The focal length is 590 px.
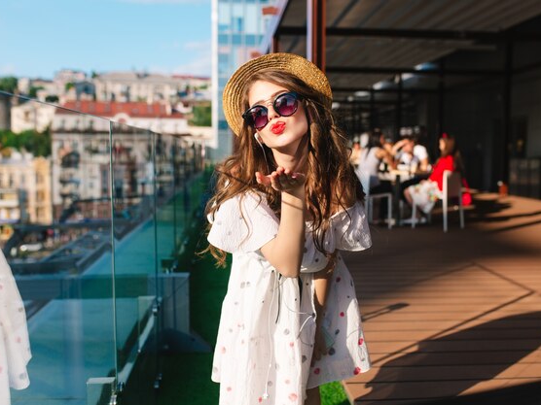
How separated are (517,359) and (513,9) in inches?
321

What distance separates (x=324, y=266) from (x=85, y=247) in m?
7.55

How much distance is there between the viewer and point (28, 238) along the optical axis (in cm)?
1170

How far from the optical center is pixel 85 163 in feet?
37.4

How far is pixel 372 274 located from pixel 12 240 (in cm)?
800

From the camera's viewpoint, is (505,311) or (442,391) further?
(505,311)

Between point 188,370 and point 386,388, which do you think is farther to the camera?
point 188,370

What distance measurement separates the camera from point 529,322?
3743mm

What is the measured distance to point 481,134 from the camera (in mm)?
19497

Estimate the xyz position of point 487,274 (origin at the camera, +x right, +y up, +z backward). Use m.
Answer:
(1.95, -0.65, -5.29)

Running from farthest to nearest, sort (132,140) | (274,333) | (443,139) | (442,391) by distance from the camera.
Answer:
1. (443,139)
2. (132,140)
3. (442,391)
4. (274,333)

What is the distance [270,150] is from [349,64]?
14.9m

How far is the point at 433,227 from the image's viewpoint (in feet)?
27.5

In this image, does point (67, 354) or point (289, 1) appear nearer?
point (67, 354)

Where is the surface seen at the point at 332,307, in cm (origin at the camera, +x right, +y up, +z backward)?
(18, -31, -172)

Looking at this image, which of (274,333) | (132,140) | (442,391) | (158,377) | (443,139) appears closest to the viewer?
(274,333)

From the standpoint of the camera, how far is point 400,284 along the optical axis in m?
4.94

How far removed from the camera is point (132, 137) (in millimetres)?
5624

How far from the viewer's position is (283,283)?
158 centimetres

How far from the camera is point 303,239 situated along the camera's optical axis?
1.40 metres

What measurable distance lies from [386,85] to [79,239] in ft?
58.7

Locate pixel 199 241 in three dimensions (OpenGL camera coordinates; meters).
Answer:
(-0.27, -0.15, -2.28)

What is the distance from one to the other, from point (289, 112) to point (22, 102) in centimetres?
67
